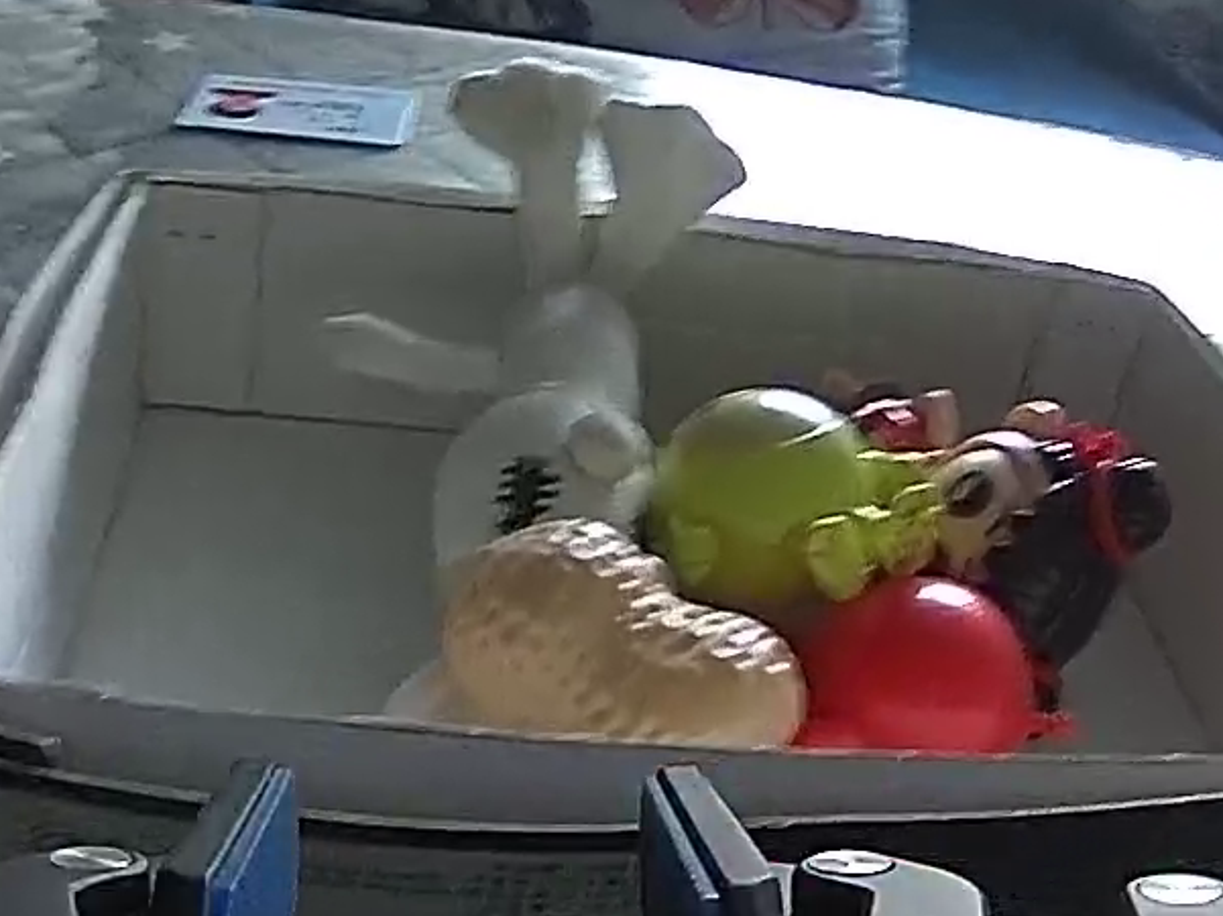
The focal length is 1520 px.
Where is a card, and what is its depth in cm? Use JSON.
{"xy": [296, 106], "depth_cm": 57.5}
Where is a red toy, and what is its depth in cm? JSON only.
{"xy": [918, 664], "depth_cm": 28.0}
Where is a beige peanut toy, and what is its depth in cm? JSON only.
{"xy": [609, 644], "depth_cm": 26.6}
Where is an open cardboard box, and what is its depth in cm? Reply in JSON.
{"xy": [51, 410], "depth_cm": 30.0}
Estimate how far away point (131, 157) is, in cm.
53.3
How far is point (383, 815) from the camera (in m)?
0.211
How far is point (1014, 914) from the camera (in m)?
0.234
